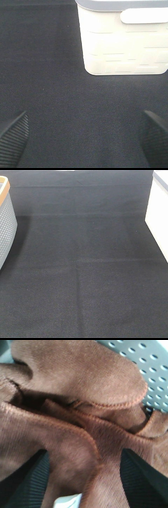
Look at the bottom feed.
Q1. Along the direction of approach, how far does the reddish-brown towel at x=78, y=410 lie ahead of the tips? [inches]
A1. 1.5 in

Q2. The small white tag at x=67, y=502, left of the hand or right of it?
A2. left

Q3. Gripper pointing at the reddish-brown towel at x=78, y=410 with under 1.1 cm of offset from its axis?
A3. no

